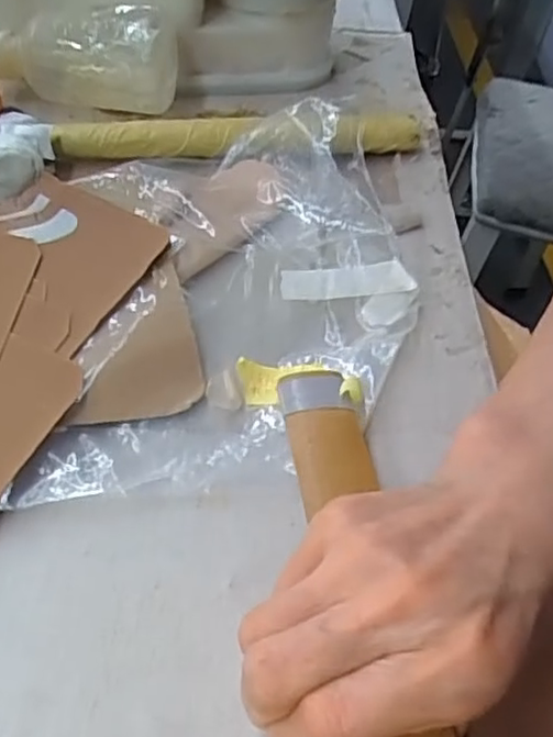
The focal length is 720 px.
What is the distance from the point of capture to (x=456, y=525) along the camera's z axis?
23.1cm

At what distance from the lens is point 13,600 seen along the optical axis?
0.830ft

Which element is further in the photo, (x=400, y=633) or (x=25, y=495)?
(x=25, y=495)

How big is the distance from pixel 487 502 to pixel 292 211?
227 millimetres

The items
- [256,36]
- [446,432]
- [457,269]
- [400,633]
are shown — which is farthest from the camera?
[256,36]

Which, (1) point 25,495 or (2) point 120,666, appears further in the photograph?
(1) point 25,495

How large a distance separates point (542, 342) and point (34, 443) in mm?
212

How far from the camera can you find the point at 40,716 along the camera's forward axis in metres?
0.230

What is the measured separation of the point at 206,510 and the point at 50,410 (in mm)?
78

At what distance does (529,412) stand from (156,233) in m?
0.207

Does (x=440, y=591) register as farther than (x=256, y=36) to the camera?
No

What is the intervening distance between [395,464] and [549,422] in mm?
68

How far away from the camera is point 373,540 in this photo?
218 millimetres

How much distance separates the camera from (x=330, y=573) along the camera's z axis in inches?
8.57

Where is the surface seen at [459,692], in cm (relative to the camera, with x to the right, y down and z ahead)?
(4.7, 8.5, 19.6)

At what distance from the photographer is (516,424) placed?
27.0 centimetres

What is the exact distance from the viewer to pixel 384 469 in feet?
1.031

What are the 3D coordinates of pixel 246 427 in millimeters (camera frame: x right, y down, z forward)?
(-13, 26, 316)

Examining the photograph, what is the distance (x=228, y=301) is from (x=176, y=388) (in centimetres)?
5.7

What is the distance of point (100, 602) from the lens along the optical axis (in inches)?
10.13

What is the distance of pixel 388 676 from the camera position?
198mm

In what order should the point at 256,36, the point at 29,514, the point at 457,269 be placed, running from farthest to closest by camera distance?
the point at 256,36
the point at 457,269
the point at 29,514

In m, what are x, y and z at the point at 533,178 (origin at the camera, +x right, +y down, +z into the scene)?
(0.290, -0.216, 0.844)
